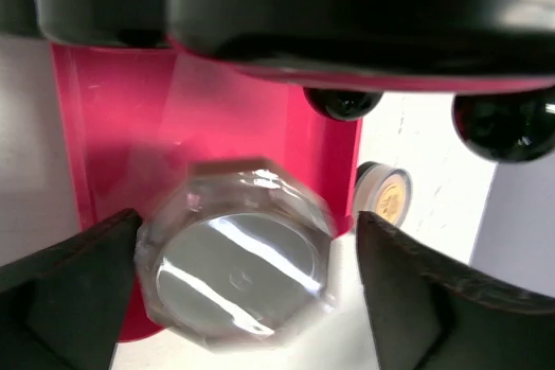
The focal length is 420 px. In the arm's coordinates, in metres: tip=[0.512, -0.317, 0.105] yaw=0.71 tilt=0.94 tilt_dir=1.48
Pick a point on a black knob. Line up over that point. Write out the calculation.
Black knob: pixel (520, 126)
Where the gripper would land: (247, 219)
Gap right in the picture: about 0.024 m
Gap up in the picture: about 0.040 m
Picture right, in the arm's axes = (cos(yaw), sin(yaw)) = (cos(0.71), sin(0.71)) = (0.758, 0.652)
Picture up, in the arm's axes = (-sin(yaw), cos(yaw)) = (-0.652, 0.758)
Move = gap right * picture right + gap up * picture up = 0.024 * (0.758, 0.652) + 0.040 * (-0.652, 0.758) = (-0.008, 0.046) m
New position = tip + move = (0.512, -0.317) + (-0.008, 0.046) = (0.504, -0.271) m
Length of the move = sqrt((-0.008)^2 + 0.046^2) = 0.047 m
Lined up before moving (within 0.02 m)? 0.047 >= 0.02, so no
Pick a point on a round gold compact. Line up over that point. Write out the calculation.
Round gold compact: pixel (383, 187)
Where the gripper would land: (247, 219)
Gap right in the picture: about 0.190 m
Gap up in the picture: about -0.045 m (measured parallel to the ground, though from here the point appears above the landing spot)
Picture right, in the arm's axes = (cos(yaw), sin(yaw)) = (cos(0.71), sin(0.71)) = (0.758, 0.652)
Picture up, in the arm's axes = (-sin(yaw), cos(yaw)) = (-0.652, 0.758)
Move = gap right * picture right + gap up * picture up = 0.190 * (0.758, 0.652) + (-0.045) * (-0.652, 0.758) = (0.173, 0.090) m
New position = tip + move = (0.512, -0.317) + (0.173, 0.090) = (0.685, -0.227) m
Length of the move = sqrt(0.173^2 + 0.090^2) = 0.195 m
Lined up before moving (within 0.02 m)? 0.195 >= 0.02, so no
